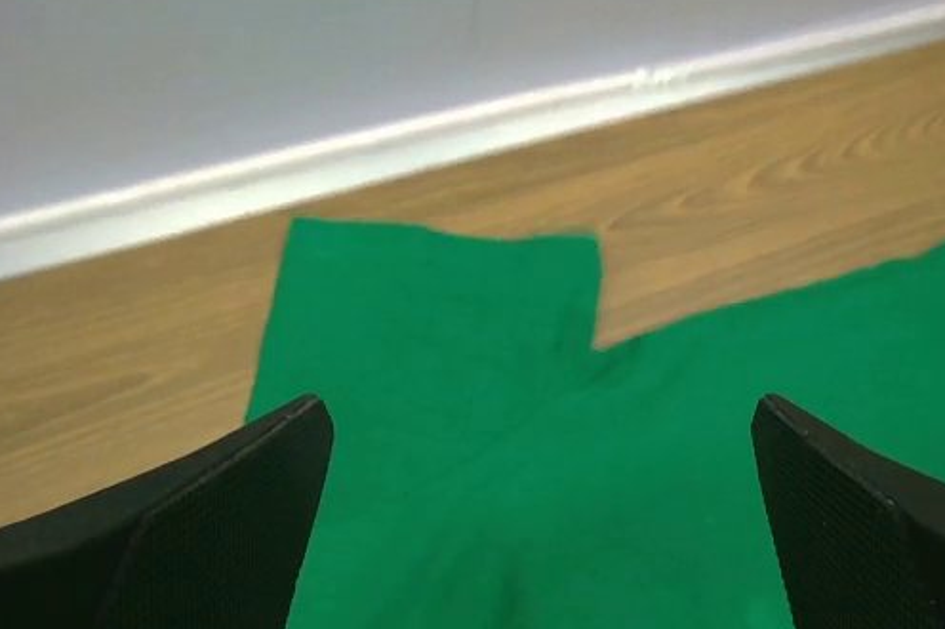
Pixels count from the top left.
> Which side of the white strip would you tap to send it toward the middle of the picture, left or right?
Left.
> Which half of the frame is the worse place to drop a tool that must not touch the white strip, right or left?
Left.
